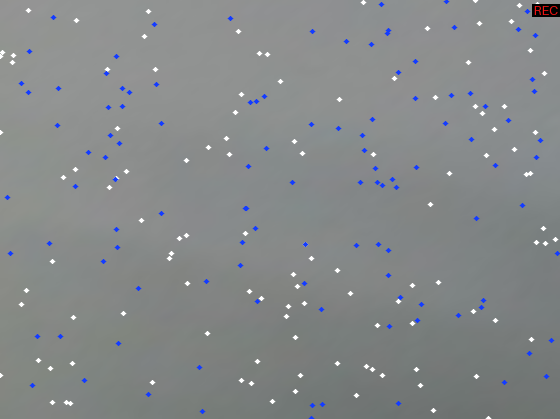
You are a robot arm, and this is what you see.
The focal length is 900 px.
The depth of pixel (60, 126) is 18.5 cm.
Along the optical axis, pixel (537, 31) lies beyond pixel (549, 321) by 3.0 cm.
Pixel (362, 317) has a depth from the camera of 15.7 cm.
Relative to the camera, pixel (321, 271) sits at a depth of 16.2 cm.
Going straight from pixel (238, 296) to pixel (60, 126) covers 5.5 cm.
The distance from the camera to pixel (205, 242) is 16.8 cm.
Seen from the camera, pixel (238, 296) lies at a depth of 16.2 cm.
